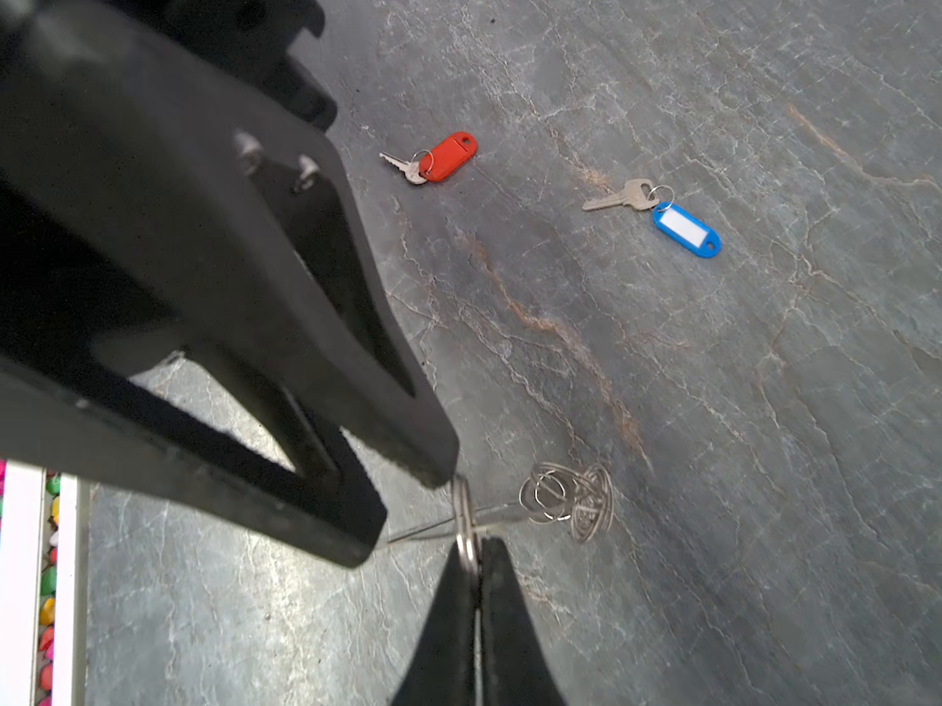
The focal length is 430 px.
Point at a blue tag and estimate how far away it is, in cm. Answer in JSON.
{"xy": [678, 224], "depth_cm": 28.6}
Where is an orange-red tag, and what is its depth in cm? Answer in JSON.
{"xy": [453, 152], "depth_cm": 30.9}
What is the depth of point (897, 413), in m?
0.25
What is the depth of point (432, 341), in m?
0.26
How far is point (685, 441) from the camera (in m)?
0.24
